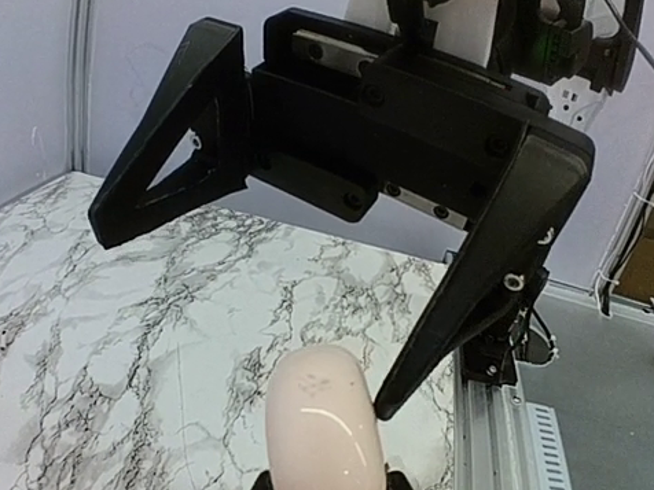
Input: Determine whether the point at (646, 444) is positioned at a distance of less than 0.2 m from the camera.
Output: No
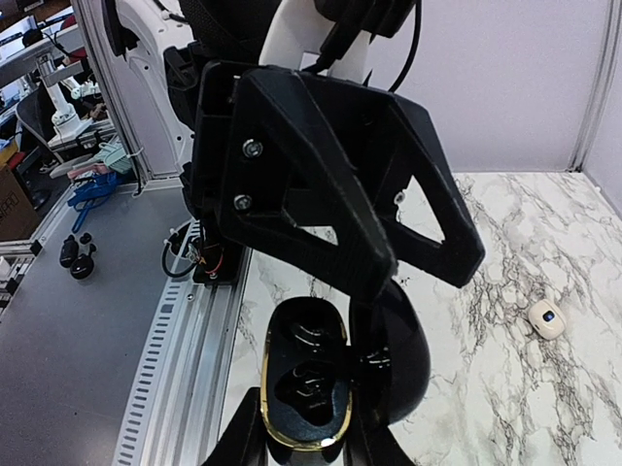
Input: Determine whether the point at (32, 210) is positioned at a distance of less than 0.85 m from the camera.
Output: No
